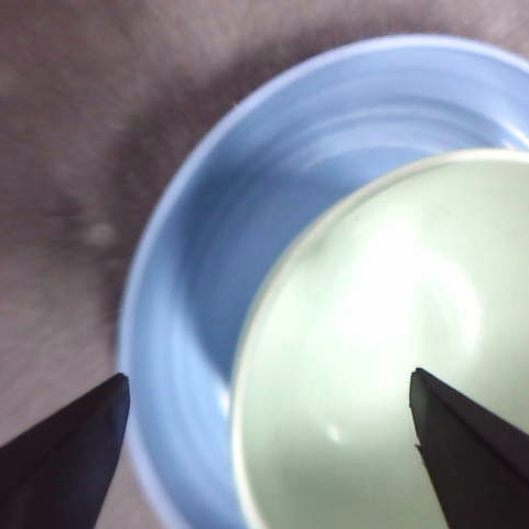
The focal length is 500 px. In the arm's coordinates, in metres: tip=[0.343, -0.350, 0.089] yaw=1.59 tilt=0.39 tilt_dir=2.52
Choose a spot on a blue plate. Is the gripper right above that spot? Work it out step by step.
Blue plate: at (375, 105)
Spot straight below the gripper: (247, 352)
Error right in the picture ≈ 0.046 m
Error up in the picture ≈ 0.081 m
Picture right, in the arm's axes = (cos(yaw), sin(yaw)) = (cos(1.59), sin(1.59)) = (-0.019, 1.000)
Picture up, in the arm's axes = (-sin(yaw), cos(yaw)) = (-1.000, -0.019)
Move = error right × picture right + error up × picture up = 0.046 × (-0.019, 1.000) + 0.081 × (-1.000, -0.019) = (-0.082, 0.044) m
Goal = tip + move = (0.343, -0.350) + (-0.082, 0.044) = (0.261, -0.306) m
Distance to move = √((-0.082)² + 0.044²) = 0.093 m
Lined up (within 0.02 m)? 0.093 ≥ 0.02, so no
